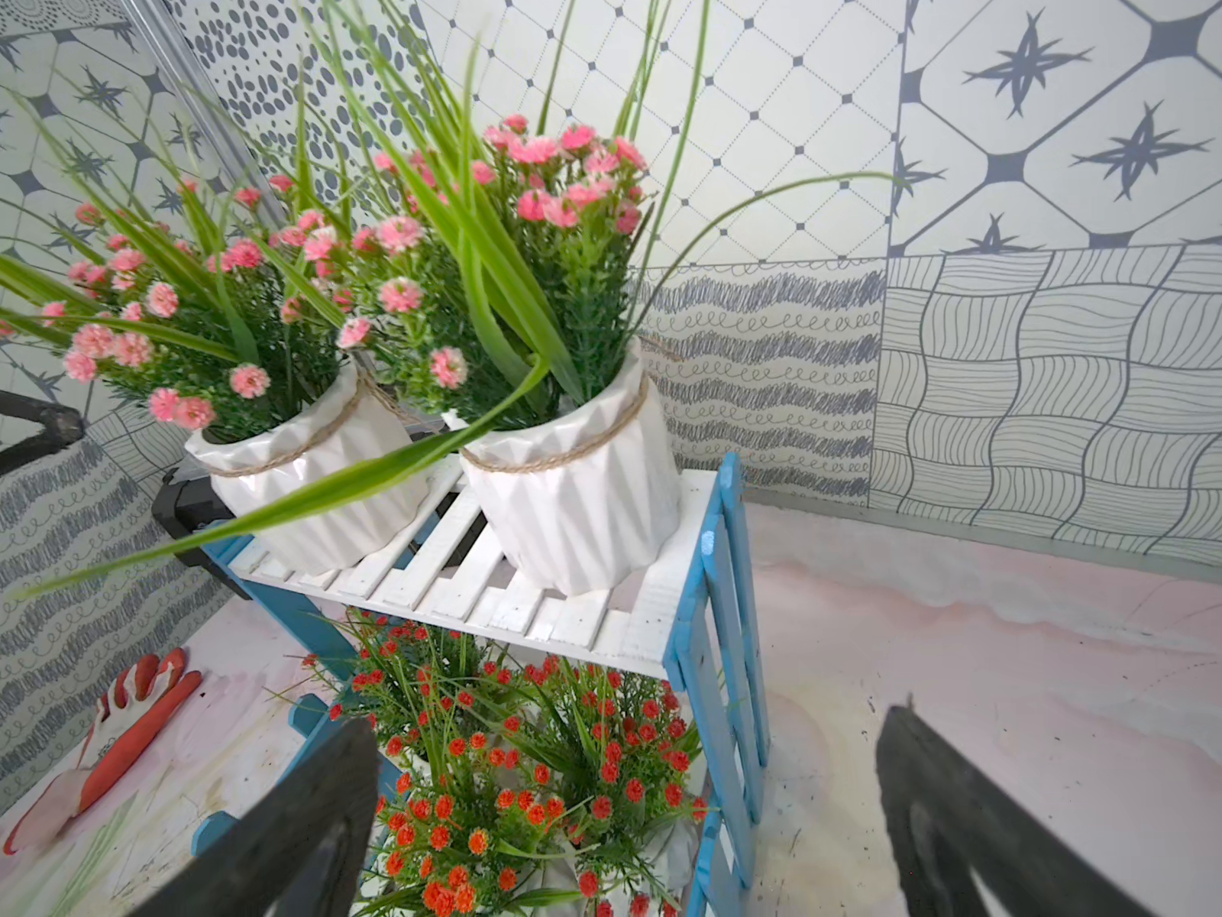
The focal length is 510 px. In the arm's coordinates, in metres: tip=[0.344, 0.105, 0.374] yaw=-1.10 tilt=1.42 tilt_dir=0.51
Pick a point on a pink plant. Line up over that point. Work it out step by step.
Pink plant: at (248, 377)
Where the gripper would land: below the picture
Offset right in the picture ~ -0.123 m
Offset up in the picture ~ 0.106 m
Picture right, in the arm's axes = (cos(yaw), sin(yaw)) = (cos(-1.10), sin(-1.10)) = (0.454, -0.891)
Picture up, in the arm's axes = (-sin(yaw), cos(yaw)) = (0.891, 0.454)
Move = offset right * picture right + offset up * picture up = -0.123 * (0.454, -0.891) + 0.106 * (0.891, 0.454) = (0.039, 0.158) m
New position = tip + move = (0.344, 0.105) + (0.039, 0.158) = (0.383, 0.263) m
Distance to move = sqrt(0.039**2 + 0.158**2) = 0.163 m
Lined up to begin with (within 0.02 m)? 0.163 >= 0.02, so no
